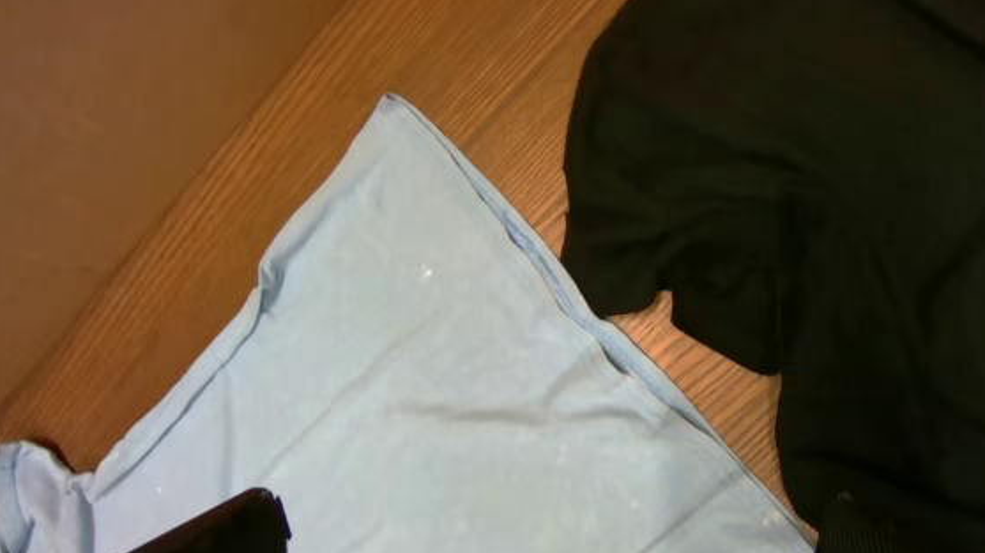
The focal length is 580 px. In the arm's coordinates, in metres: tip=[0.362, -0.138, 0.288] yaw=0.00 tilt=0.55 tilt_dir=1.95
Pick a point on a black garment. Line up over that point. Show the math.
Black garment: at (846, 152)
Where the gripper would land: (651, 397)
Gap right in the image ≈ 0.120 m
Gap up in the image ≈ 0.154 m
Image right, in the arm's axes = (cos(yaw), sin(yaw)) = (cos(0.00), sin(0.00)) = (1.000, 0.000)
Image up, in the arm's axes = (-sin(yaw), cos(yaw)) = (0.000, 1.000)
Move = gap right × image right + gap up × image up = 0.120 × (1.000, 0.000) + 0.154 × (0.000, 1.000) = (0.120, 0.154) m
New position = tip + move = (0.362, -0.138) + (0.120, 0.154) = (0.482, 0.016) m
Length of the move = √(0.120² + 0.154²) = 0.195 m
Lined up before moving (within 0.02 m)? 0.195 ≥ 0.02, so no
